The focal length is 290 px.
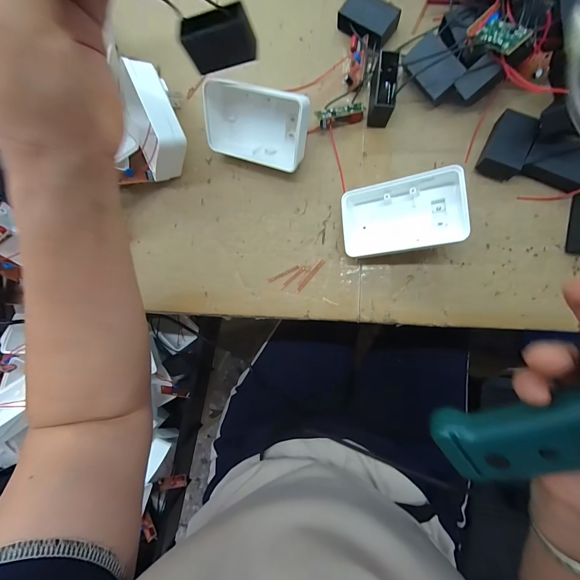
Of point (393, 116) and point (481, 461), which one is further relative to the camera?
point (393, 116)

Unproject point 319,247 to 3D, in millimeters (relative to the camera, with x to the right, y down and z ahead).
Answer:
(27, -39, 272)

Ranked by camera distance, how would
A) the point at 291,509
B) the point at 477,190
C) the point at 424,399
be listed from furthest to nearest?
1. the point at 424,399
2. the point at 477,190
3. the point at 291,509

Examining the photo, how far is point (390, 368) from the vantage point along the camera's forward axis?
443 mm

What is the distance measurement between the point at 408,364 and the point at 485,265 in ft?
0.724

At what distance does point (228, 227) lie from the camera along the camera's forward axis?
28.5cm

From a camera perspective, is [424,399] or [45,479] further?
[424,399]

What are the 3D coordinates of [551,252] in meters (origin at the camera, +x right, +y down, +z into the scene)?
(0.217, -0.031, 0.243)

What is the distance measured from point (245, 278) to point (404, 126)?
0.660ft

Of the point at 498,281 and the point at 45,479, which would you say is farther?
the point at 498,281

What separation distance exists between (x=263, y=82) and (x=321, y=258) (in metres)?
0.182

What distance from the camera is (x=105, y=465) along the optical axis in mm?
200

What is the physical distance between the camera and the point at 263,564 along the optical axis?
0.614ft

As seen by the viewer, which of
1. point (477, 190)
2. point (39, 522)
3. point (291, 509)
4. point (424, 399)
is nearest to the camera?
point (39, 522)

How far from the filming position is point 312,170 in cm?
27.5

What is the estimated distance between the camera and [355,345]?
1.639 feet

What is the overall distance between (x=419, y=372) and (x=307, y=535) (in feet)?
0.914

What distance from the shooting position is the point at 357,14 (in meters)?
0.259

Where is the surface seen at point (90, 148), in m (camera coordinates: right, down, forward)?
(-0.104, -0.074, 0.153)

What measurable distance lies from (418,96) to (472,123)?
0.053 meters

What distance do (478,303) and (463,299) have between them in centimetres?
1.2

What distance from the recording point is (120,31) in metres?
0.294

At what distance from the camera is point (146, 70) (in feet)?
0.834
